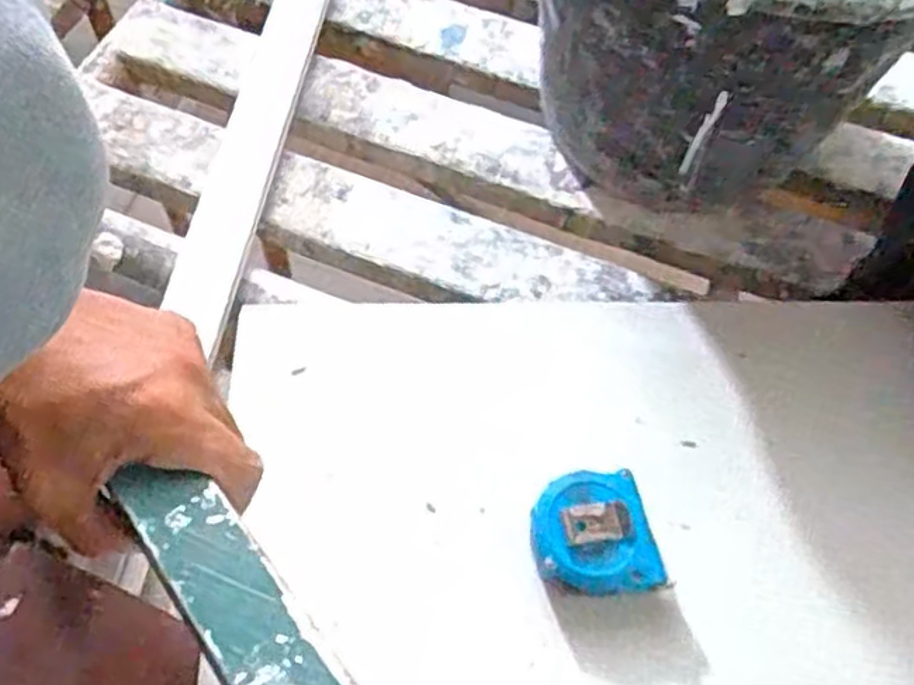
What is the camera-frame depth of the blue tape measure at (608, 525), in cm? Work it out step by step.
Edges: (529, 541), (656, 541)
True size across the view ≈ 6.6 cm
Apparent size = 656 − 529 = 127 px
Focal length ≈ 880 px
Distance from the camera = focal length × true size ÷ apparent size = 880 × 6.6 ÷ 127 = 45.7 cm
